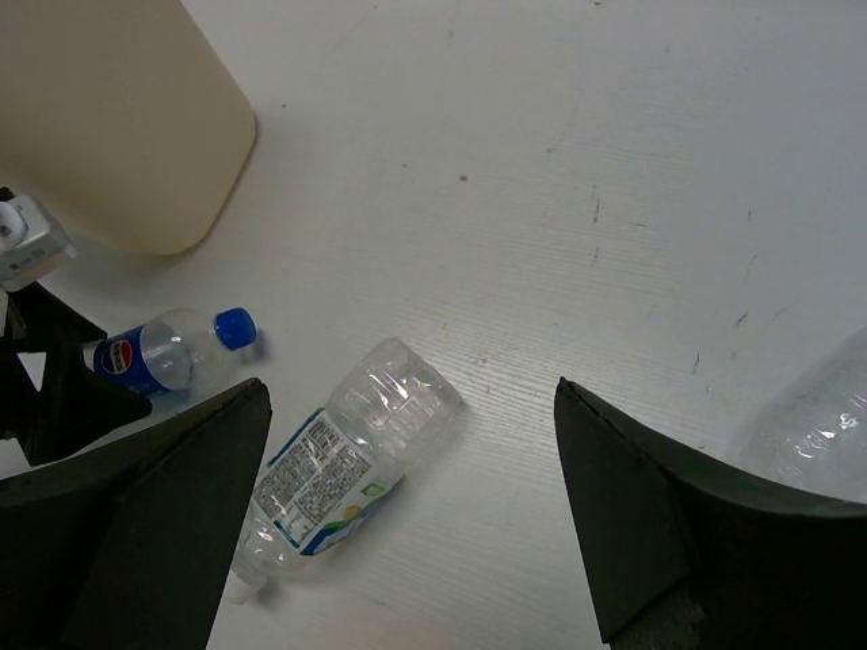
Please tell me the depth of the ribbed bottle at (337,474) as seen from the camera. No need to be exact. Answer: 320 mm
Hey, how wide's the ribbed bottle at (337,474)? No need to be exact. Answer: 71 mm
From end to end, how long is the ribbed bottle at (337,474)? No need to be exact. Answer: 180 mm
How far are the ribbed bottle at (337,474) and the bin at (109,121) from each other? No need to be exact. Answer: 289 mm
